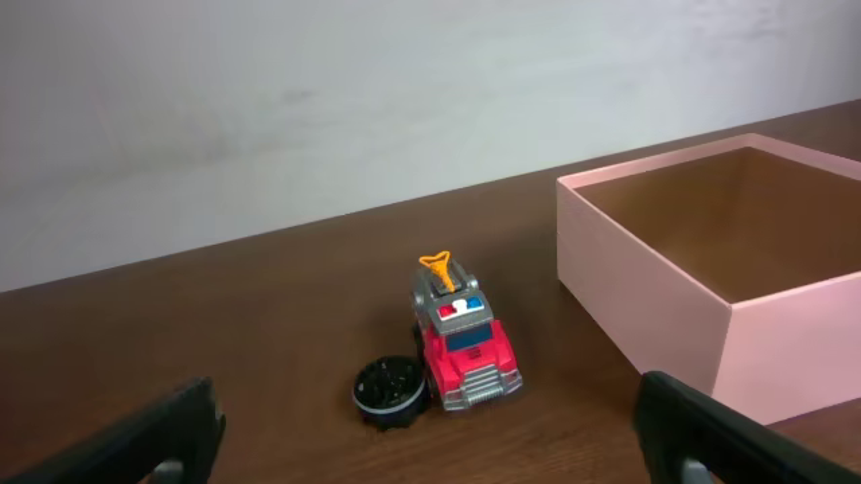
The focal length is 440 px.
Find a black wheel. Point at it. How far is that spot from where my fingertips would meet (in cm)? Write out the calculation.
Where the fingertips would meet: at (427, 397), depth ≈ 9.5 cm
Black wheel: at (390, 387), depth ≈ 30.5 cm
Forward = object depth - fingertip depth = 30.5 - 9.5 = 21.0 cm
Right of the fingertips ≈ -2.8 cm
Down from the fingertips ≈ 6.7 cm
Total distance = √(forward² + right² + down²) = √(21.0² + (-2.8)² + 6.7²) = 22.2 cm
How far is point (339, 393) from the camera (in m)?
0.333
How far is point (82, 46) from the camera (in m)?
0.480
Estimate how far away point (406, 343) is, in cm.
37.0
